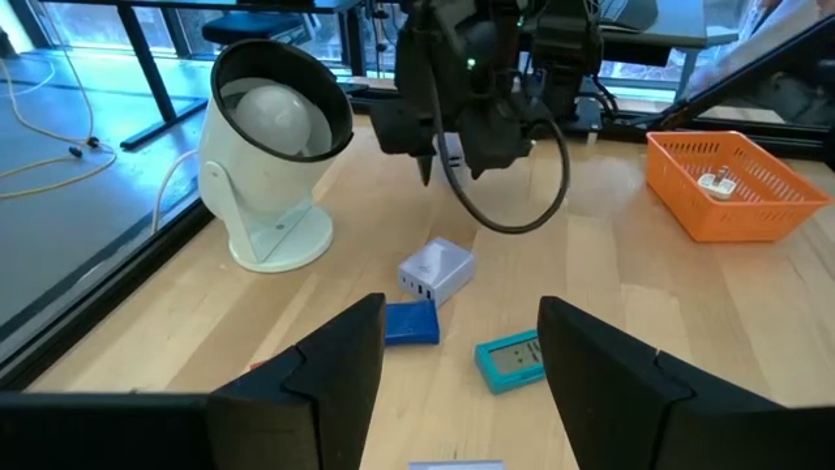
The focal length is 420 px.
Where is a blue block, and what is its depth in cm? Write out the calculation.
Location: (412, 328)
Endpoints: (411, 303), (412, 344)
Size in pixels = sqrt((412 - 411)^2 + (344 - 303)^2) = 41 px
Actual size: about 3.4 cm
Distance from the camera = focal length * actual size / size in pixels = 420 * 3.4 / 41 = 34.8 cm
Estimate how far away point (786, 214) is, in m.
0.395
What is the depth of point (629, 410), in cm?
6.7
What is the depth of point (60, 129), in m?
2.646
